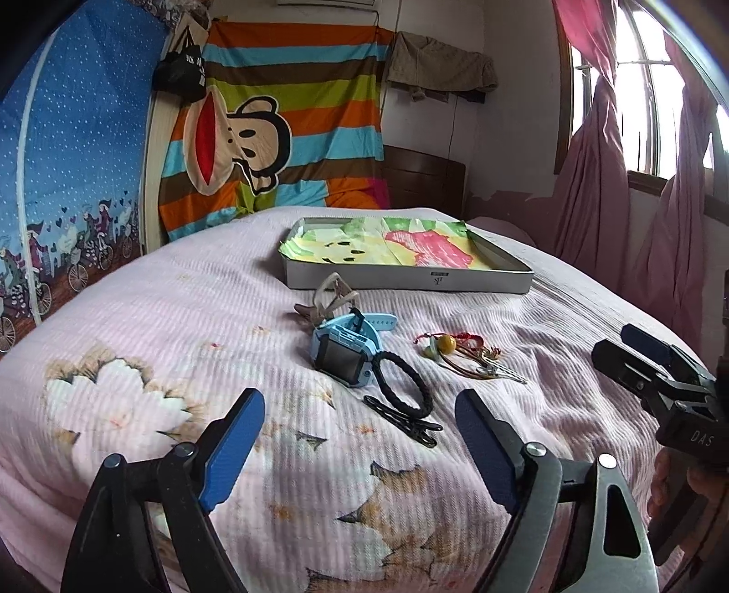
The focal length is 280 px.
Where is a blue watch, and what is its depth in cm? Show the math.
Position in the image: (345, 345)
Endpoints: (316, 328), (377, 353)
Size in the image = √((377 − 316)² + (353 − 328)²) = 66 px
Actual size ≈ 4.8 cm
Distance = focal length × actual size / size in the image = 280 × 4.8 / 66 = 20.4 cm
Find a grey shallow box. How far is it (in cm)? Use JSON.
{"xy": [512, 277], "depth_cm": 33.7}
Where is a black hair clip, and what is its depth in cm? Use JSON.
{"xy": [416, 429], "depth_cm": 15.7}
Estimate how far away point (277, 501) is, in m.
0.109
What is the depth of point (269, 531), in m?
0.097
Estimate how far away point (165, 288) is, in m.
0.212
